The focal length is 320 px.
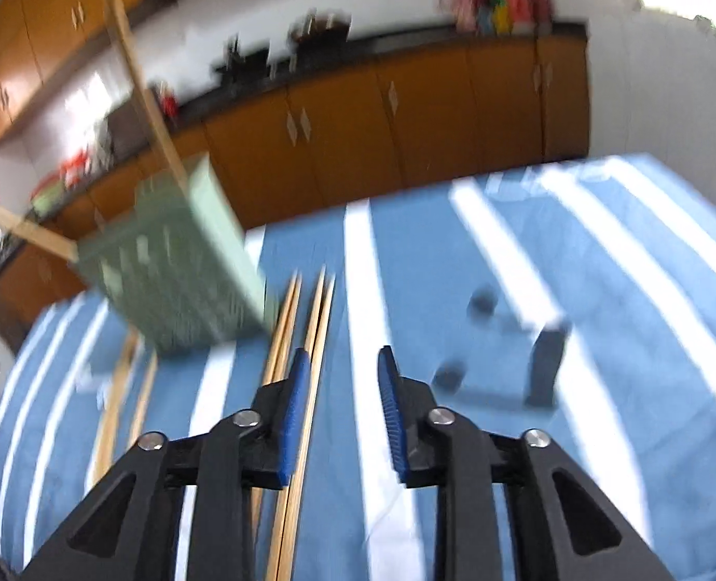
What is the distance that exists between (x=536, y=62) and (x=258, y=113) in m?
1.28

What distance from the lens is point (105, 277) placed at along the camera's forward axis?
0.615 ft

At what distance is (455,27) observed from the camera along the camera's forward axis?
51.93 inches

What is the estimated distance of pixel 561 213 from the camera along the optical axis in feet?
0.95

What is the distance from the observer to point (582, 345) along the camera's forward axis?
0.607ft

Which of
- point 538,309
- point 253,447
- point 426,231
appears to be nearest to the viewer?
point 253,447

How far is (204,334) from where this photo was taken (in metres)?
0.25

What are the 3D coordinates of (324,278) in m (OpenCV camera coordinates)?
(-0.032, -0.012, 0.304)

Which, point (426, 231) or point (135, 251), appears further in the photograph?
point (426, 231)

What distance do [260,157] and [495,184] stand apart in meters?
1.14

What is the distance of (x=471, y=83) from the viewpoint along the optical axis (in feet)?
3.64

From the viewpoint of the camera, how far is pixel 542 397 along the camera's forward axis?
0.17 metres

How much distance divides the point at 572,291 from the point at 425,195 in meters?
0.21

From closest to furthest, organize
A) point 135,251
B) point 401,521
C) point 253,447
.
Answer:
point 253,447 < point 401,521 < point 135,251

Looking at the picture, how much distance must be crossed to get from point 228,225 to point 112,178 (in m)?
1.48

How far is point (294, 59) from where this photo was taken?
116.8cm

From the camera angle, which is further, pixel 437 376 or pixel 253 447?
pixel 437 376

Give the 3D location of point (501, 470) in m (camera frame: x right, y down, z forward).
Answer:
(0.036, 0.045, 0.065)

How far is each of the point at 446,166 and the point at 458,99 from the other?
32.8cm

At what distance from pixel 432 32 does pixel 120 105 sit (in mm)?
1893

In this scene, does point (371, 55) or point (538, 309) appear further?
point (371, 55)

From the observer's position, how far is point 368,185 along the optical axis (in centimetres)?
140.0

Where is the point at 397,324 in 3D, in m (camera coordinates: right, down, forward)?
(0.030, 0.026, 0.246)
